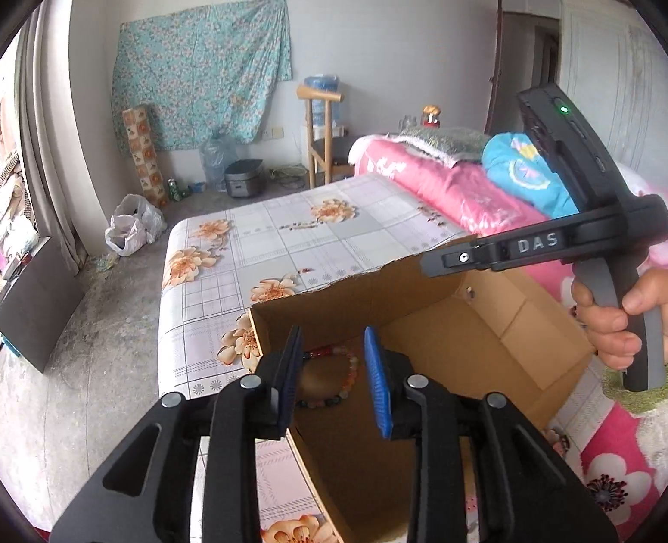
<question>Is point 396,486 or point 145,234 the nearer one?
[A] point 145,234 [B] point 396,486</question>
<answer>[B] point 396,486</answer>
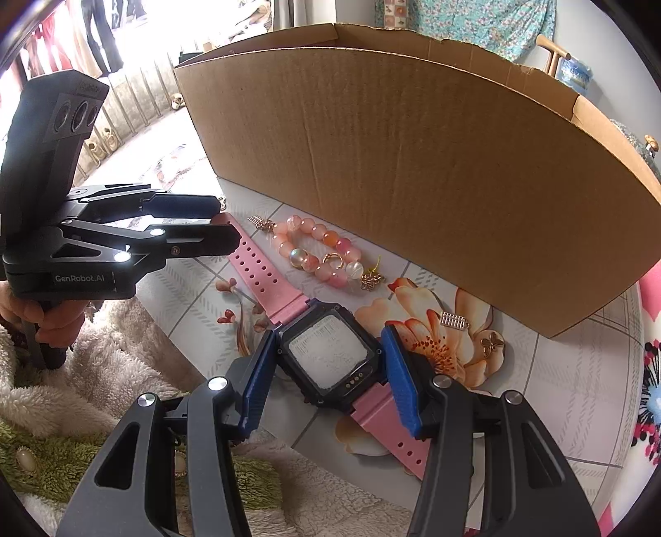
<question>Is point 434,100 or point 135,237 the nearer one?
[A] point 434,100 [B] point 135,237</question>
<answer>[A] point 434,100</answer>
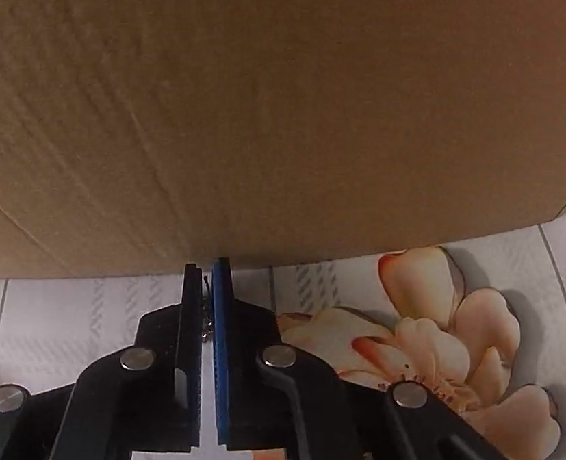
<question>Is point 456,349 or point 73,29 the nearer one?
[A] point 456,349 [B] point 73,29</question>
<answer>[B] point 73,29</answer>
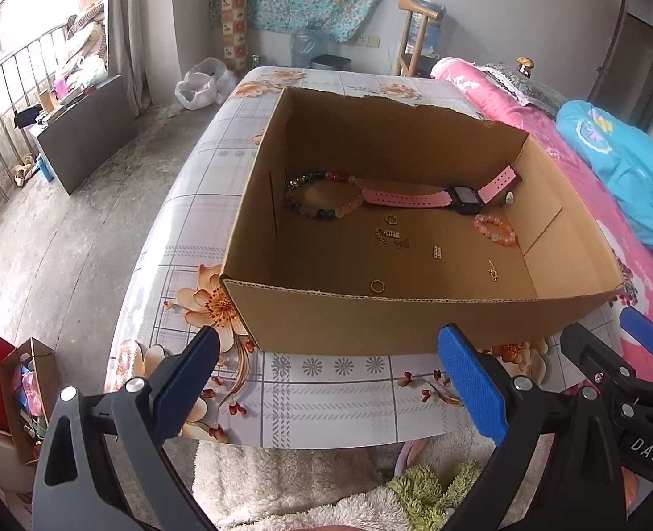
<question>Is point 471,338 or point 276,189 the nearer one?
[A] point 471,338 [B] point 276,189</question>
<answer>[A] point 471,338</answer>
